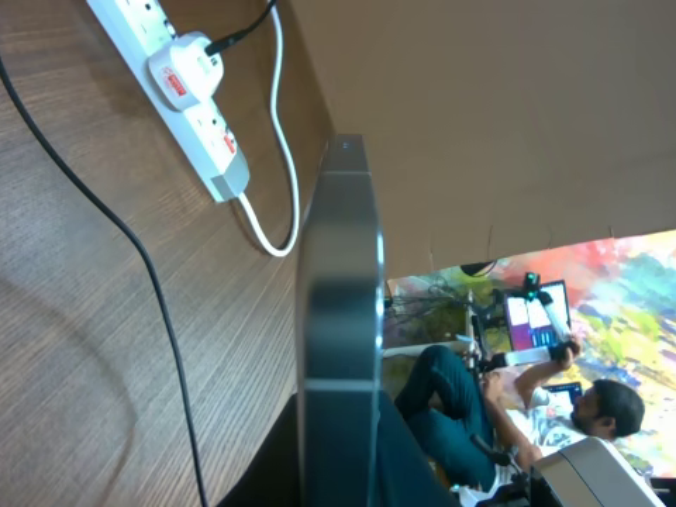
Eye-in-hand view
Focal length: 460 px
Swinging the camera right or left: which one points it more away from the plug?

Right.

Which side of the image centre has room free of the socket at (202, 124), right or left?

Right.

